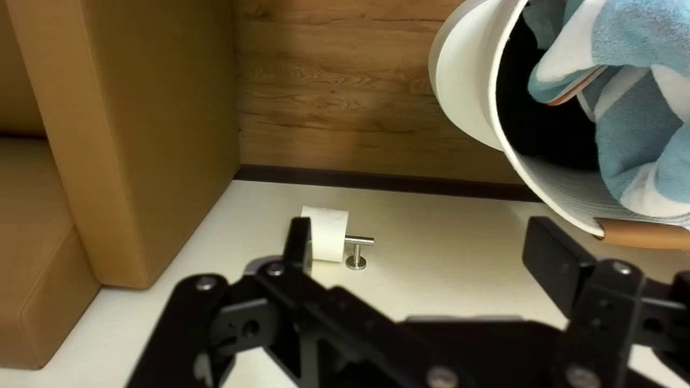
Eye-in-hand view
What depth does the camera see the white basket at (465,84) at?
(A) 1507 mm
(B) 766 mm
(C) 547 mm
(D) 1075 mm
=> B
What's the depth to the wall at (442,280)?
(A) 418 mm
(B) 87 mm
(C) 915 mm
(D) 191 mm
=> C
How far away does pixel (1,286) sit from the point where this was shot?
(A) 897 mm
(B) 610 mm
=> B
